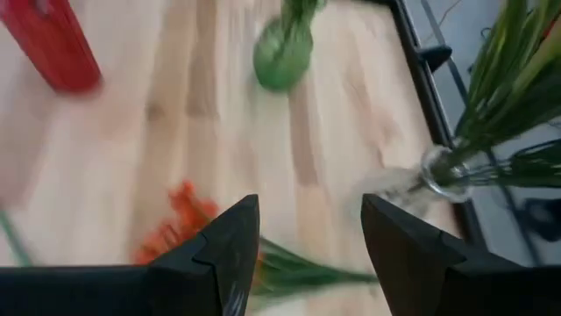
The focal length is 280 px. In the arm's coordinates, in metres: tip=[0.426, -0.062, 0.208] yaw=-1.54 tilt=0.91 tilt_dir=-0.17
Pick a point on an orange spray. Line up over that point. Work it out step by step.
Orange spray: at (175, 230)
Where the gripper would land: (243, 277)
Gap right in the image ≈ -0.072 m
Gap up in the image ≈ 0.040 m
Image right, in the arm's axes = (cos(yaw), sin(yaw)) = (cos(-1.54), sin(-1.54)) = (0.031, -1.000)
Image up, in the arm's axes = (-sin(yaw), cos(yaw)) = (1.000, 0.031)
Move = gap right · image right + gap up · image up = -0.072 · (0.031, -1.000) + 0.040 · (1.000, 0.031) = (0.038, 0.073) m
New position = tip + move = (0.426, -0.062) + (0.038, 0.073) = (0.464, 0.011) m
Distance to move = √(0.038² + 0.073²) = 0.082 m
Lined up already (within 0.02 m)? 0.082 ≥ 0.02, so no
